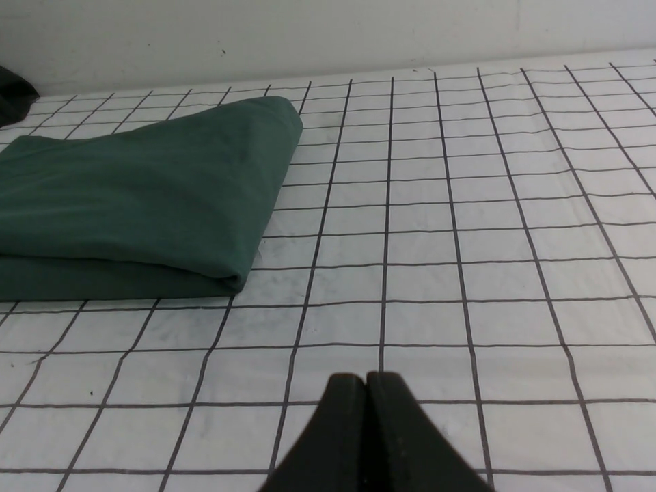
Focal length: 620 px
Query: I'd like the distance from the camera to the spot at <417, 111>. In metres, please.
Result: 0.612 m.
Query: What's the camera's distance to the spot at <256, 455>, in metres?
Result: Somewhere near 0.283 m.
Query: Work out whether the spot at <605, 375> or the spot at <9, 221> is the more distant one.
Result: The spot at <9, 221> is further away.
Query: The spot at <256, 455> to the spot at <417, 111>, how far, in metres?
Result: I get 0.419 m.
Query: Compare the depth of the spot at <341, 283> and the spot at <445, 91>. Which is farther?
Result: The spot at <445, 91> lies farther out.
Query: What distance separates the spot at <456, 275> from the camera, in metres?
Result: Roughly 0.380 m from the viewpoint.
